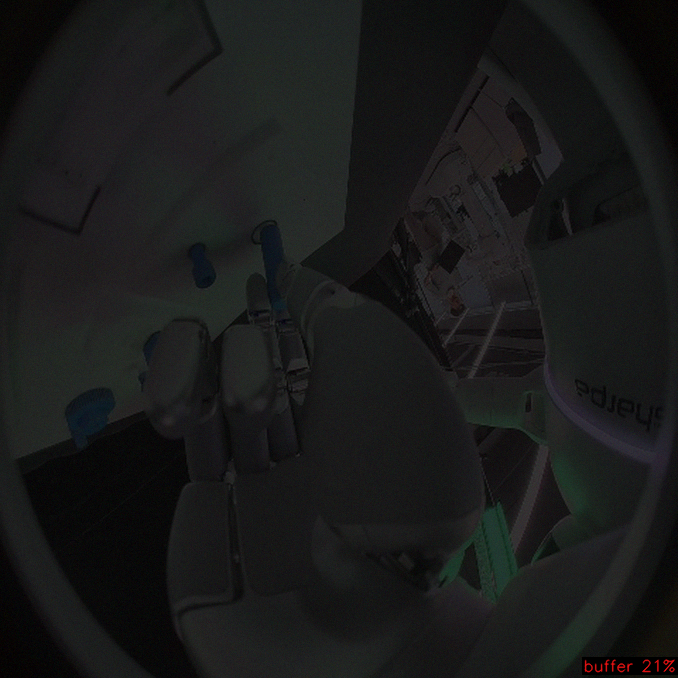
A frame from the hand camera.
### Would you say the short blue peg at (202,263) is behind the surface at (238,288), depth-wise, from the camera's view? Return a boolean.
false

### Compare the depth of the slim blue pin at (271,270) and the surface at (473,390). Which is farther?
The surface at (473,390) is further away.

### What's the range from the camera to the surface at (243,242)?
It's roughly 5.0 inches from the lens.

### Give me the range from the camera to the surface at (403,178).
About 8.5 inches from the camera.

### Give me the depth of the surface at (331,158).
Maybe 4.6 inches.

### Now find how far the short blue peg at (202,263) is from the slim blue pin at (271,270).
Approximately 1.8 inches.

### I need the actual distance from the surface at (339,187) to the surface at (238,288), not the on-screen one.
Around 5.0 inches.

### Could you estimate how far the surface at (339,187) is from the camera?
Estimated at 6.1 inches.

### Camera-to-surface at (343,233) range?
Roughly 10.0 inches.

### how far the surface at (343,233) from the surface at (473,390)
~15.8 inches

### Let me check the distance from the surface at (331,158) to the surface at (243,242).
roughly 3.2 inches

